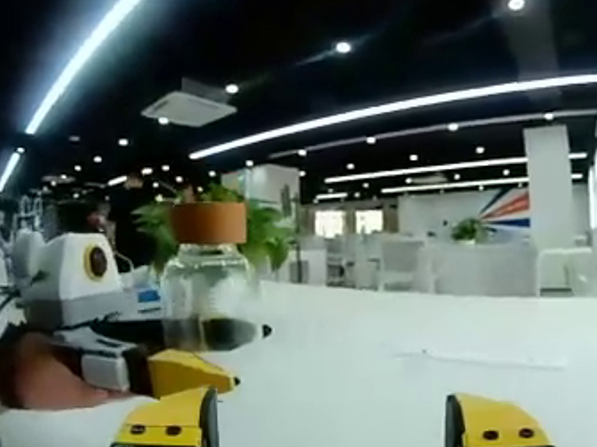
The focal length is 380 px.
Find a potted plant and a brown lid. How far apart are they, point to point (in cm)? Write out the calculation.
Potted plant: pixel (469, 230), depth ≈ 368.0 cm
Brown lid: pixel (196, 221), depth ≈ 20.9 cm
Offset in the image plane ≈ 147.0 cm
Depth offset = 368.0 - 20.9 = 347.1 cm
Distance = √(offset in the image plane² + depth offset²) = √(147.0² + 347.1²) = 376.9 cm
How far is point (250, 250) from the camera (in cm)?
76.6
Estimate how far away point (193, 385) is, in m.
0.183
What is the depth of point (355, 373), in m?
0.517
